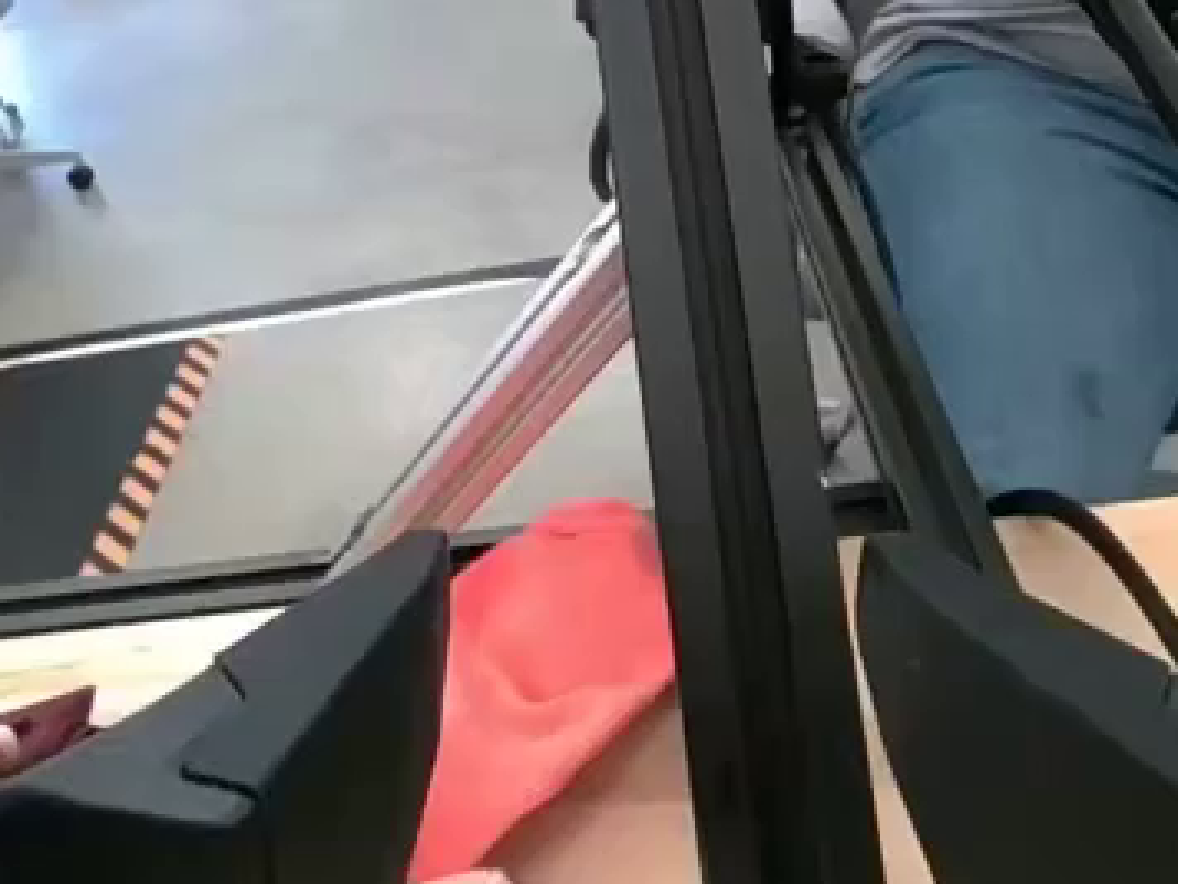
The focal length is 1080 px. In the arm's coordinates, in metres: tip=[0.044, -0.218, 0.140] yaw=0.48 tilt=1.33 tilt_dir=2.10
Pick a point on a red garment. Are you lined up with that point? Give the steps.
Red garment: at (560, 647)
Going straight down, the gripper lands at: (669, 619)
Offset right in the image ~ -0.037 m
Offset up in the image ~ 0.102 m, after correcting for the viewing angle (in raw pixels, the point is below the landing spot)
Image right, in the arm's axes = (cos(yaw), sin(yaw)) = (cos(0.48), sin(0.48)) = (0.887, 0.462)
Image up, in the arm's axes = (-sin(yaw), cos(yaw)) = (-0.462, 0.887)
Move = offset right * image right + offset up * image up = -0.037 * (0.887, 0.462) + 0.102 * (-0.462, 0.887) = (-0.080, 0.073) m
Goal = tip + move = (0.044, -0.218) + (-0.080, 0.073) = (-0.036, -0.145) m
Length of the move = sqrt((-0.080)**2 + 0.073**2) = 0.108 m
Lined up (within 0.02 m)? 0.108 >= 0.02, so no
